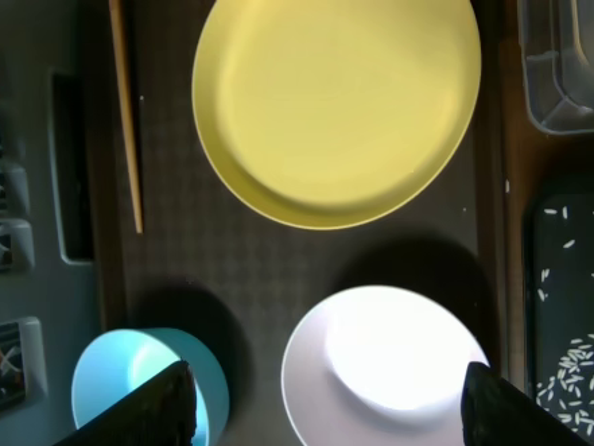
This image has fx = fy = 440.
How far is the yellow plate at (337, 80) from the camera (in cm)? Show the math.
Physical size ≈ 18.0 cm
Edges: (194, 114), (470, 114)
Size in pixels = 470 - 194 = 276 px
Distance from the camera = focal length * physical size / size in pixels = 440 * 18.0 / 276 = 28.7 cm
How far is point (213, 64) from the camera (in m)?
0.298
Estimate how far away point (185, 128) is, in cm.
32.4
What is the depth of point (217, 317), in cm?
32.7
